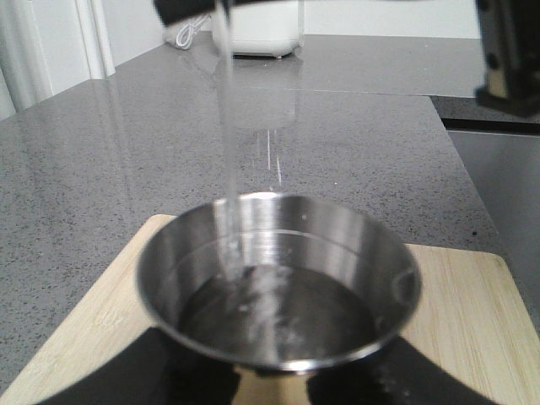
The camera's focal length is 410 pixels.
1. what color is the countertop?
The countertop is dark gray with fine speckles.
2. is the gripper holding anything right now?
Yes, it appears to be holding a shiny metal bowl or cup at the bottom of the view.
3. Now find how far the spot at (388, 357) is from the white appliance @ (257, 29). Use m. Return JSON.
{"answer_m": 0.922}
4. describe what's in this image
A shiny round metal container is held by dark gripper fingers over a light wooden board on a speckled gray counter, with a blurry dark object at the top and a white appliance with a cord in the background.
